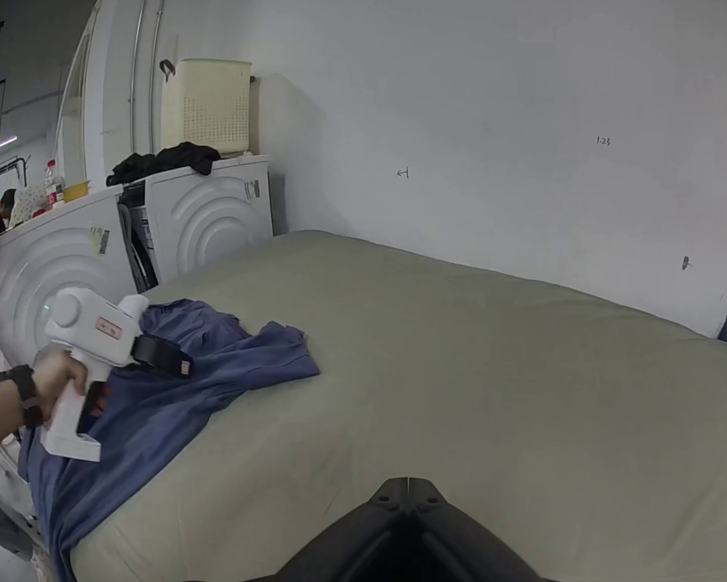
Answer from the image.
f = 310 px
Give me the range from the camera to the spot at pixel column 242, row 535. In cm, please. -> 23.5 cm
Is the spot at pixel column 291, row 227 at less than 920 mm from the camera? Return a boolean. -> False
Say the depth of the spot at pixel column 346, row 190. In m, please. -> 1.266 m
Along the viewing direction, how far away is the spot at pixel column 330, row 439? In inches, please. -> 13.8 in
